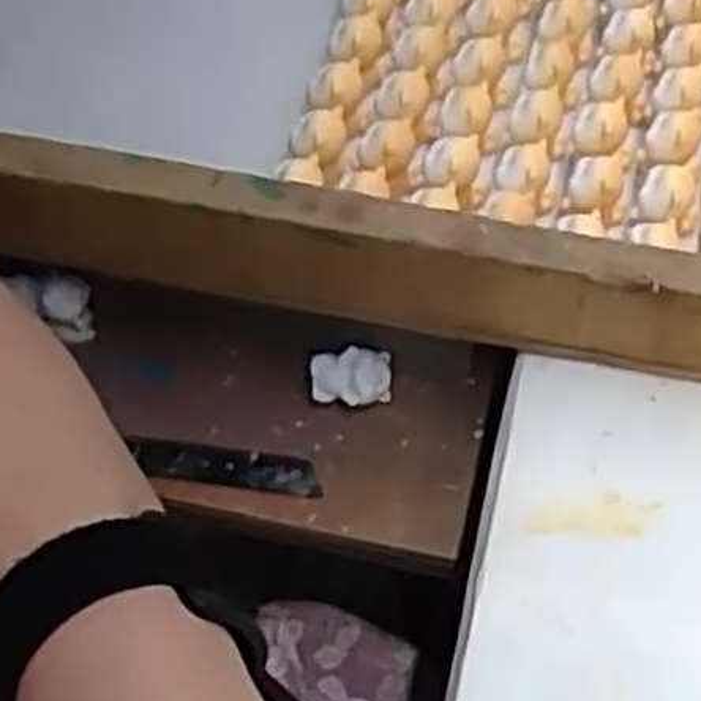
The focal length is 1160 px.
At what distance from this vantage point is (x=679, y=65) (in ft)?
1.52

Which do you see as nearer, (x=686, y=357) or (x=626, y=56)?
(x=686, y=357)

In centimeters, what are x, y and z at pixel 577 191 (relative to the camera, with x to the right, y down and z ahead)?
(8.2, -5.7, 42.4)

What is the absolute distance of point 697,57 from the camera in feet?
1.53

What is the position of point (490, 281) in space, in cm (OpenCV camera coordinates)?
(4.8, -2.3, 39.4)

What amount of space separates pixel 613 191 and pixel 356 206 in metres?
0.10

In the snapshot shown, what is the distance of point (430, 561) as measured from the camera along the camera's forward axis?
0.43 m

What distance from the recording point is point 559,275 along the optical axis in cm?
38.5

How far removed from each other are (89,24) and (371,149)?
20.5cm

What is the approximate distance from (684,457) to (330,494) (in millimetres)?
135

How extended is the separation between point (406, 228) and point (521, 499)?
0.324 ft

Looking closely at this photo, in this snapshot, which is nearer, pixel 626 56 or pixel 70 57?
pixel 626 56

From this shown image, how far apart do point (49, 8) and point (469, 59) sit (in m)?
0.22

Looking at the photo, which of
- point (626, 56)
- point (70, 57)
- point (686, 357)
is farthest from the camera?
point (70, 57)

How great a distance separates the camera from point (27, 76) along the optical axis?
22.24 inches

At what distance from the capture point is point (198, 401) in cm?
46.9

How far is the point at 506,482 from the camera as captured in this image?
15.19 inches

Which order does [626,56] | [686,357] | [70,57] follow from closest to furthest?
[686,357] < [626,56] < [70,57]

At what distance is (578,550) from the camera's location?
1.218ft

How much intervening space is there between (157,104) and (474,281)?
0.23 meters

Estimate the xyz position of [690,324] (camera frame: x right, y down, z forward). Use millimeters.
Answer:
(114, -8, 386)

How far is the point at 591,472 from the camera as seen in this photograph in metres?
0.39
